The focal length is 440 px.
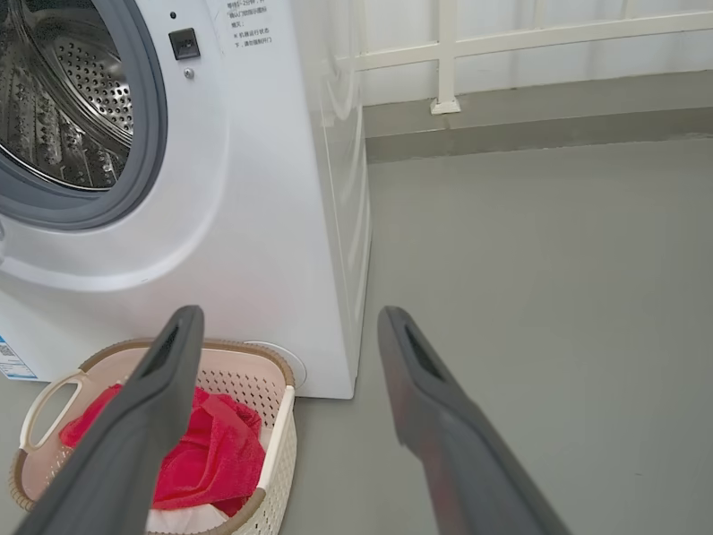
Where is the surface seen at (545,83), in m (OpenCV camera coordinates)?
(0.468, -0.461, 1.186)

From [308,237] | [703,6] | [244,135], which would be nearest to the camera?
[244,135]

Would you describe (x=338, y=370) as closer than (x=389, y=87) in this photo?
Yes

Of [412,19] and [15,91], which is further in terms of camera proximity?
[412,19]

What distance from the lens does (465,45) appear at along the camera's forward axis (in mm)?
1020

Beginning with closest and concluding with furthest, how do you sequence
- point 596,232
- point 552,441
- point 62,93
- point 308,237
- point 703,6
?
point 308,237 → point 552,441 → point 62,93 → point 596,232 → point 703,6

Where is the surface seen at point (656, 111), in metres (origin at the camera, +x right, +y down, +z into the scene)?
(0.603, -0.319, 0.995)

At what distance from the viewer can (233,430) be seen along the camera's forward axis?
446 millimetres

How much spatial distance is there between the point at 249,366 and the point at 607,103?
99.0 cm

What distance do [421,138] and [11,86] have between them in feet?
2.665

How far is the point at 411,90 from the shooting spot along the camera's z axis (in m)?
1.141

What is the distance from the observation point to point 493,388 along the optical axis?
57.9 cm

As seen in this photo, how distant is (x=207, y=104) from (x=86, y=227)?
218 millimetres

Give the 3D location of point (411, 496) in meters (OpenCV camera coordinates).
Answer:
(0.054, 0.234, 0.481)

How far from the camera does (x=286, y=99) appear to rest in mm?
326

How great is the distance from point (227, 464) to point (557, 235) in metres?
0.640

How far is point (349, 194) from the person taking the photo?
0.554 m

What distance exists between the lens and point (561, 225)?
0.824 meters

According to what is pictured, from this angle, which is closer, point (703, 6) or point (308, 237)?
point (308, 237)

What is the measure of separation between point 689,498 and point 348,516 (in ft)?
1.041

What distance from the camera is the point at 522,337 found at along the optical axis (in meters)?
0.638

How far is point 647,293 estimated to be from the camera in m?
0.680

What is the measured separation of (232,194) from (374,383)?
0.326m
